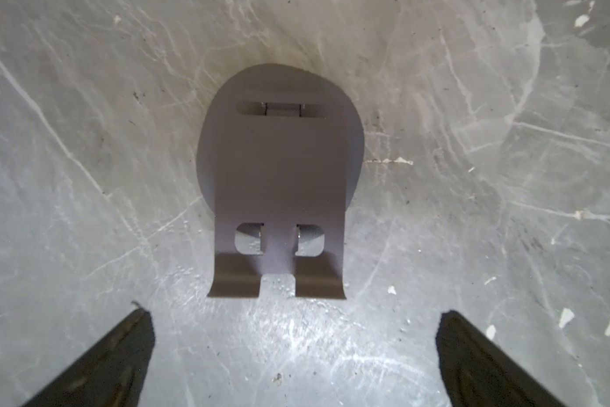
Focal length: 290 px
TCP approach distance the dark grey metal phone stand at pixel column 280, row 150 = 5.3 cm.
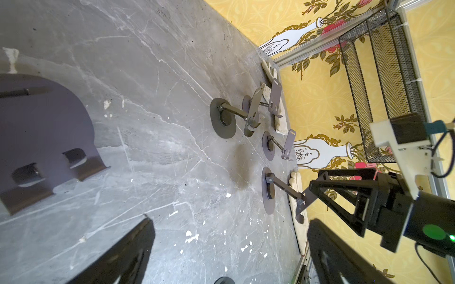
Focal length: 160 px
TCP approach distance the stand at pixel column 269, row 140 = 37.3 cm.
